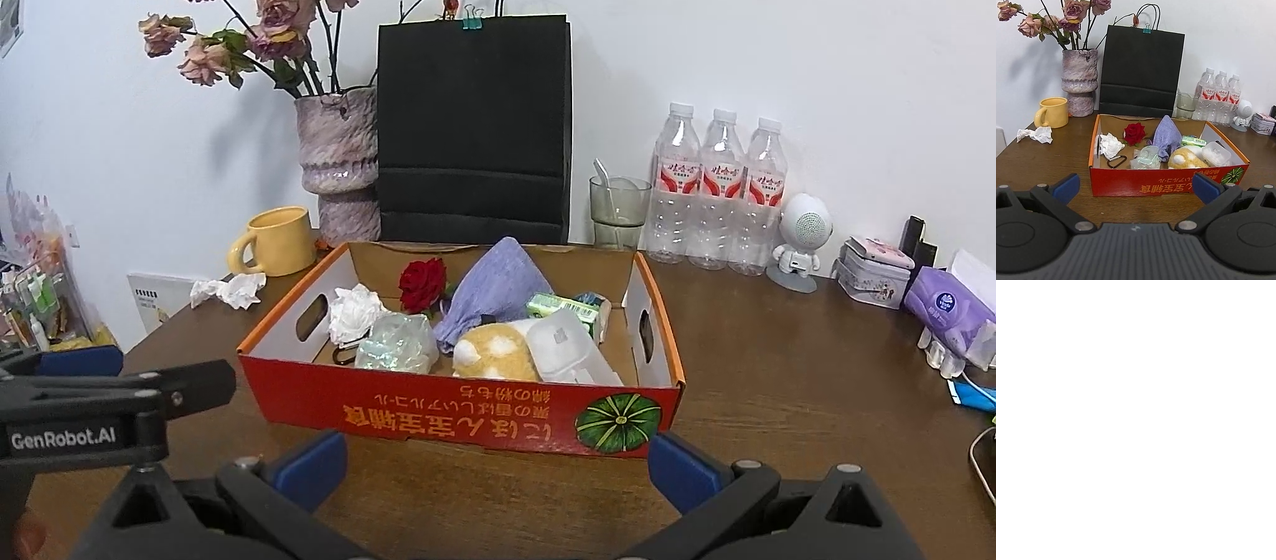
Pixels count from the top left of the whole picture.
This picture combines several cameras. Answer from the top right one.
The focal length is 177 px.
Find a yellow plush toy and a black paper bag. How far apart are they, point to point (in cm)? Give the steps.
Yellow plush toy: pixel (1184, 160), depth ≈ 34.8 cm
Black paper bag: pixel (1141, 70), depth ≈ 54.9 cm
Gap in the image plane ≈ 27.0 cm
Depth gap = 54.9 − 34.8 = 20.1 cm
Total distance = √(gap in the image plane² + depth gap²) = √(27.0² + 20.1²) = 33.7 cm
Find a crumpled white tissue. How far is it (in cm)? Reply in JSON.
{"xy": [1110, 146], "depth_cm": 41.1}
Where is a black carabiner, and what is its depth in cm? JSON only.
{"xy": [1116, 161], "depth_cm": 40.9}
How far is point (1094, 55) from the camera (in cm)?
54.7
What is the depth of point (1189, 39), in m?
0.595
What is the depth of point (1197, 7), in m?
0.531
